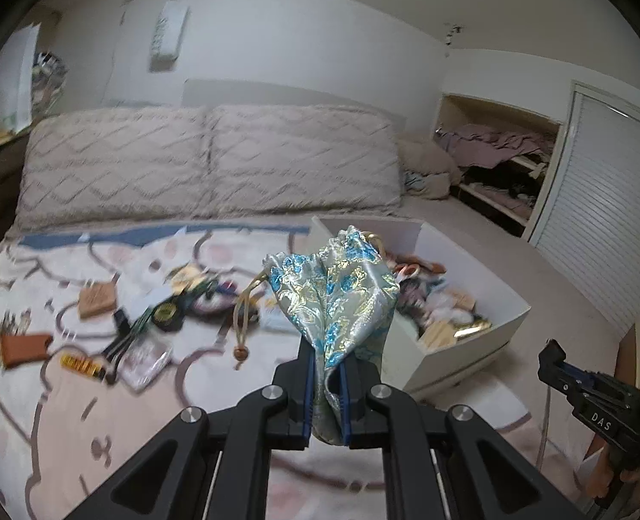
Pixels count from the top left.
Assess if the spot at pixel x=115, y=210 is at a larger distance from the camera than the spot at pixel x=113, y=320.

yes

dist the spot at pixel x=167, y=165 to the spot at pixel x=513, y=238? [centimeters]

approximately 132.8cm

How far off is the spot at pixel x=513, y=238 from whoever took this picture? [centimeters]

approximately 93.8cm

From the camera, how far is the spot at pixel x=134, y=236? [centimeters]

approximately 46.0cm

Is the spot at pixel x=374, y=60 more remote from the camera than the spot at pixel x=167, y=165?

yes

Now find how far the spot at pixel x=374, y=60 is from the spot at pixel x=134, y=236. [centimeters]

approximately 132.8cm

Along the viewing direction, how far away is the spot at pixel x=235, y=378? [centimeters]

approximately 26.8cm

